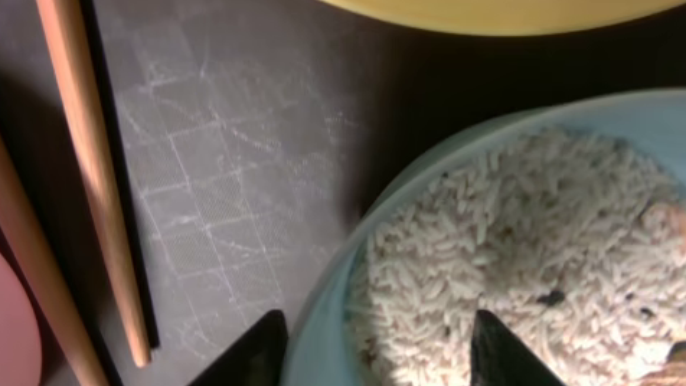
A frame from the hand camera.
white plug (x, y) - can't see any white plug
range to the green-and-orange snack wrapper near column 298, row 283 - not in the image
